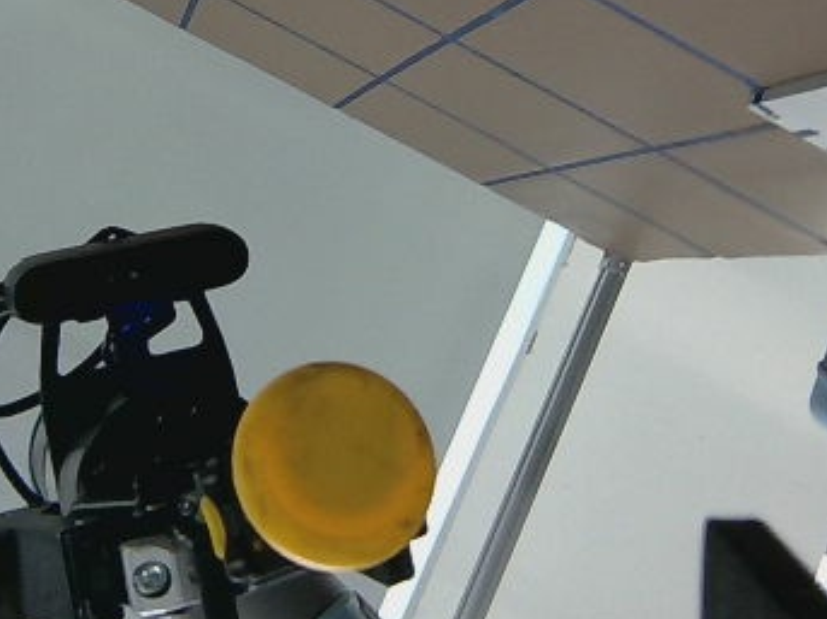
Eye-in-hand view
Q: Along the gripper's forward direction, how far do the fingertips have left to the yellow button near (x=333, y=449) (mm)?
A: 54 mm
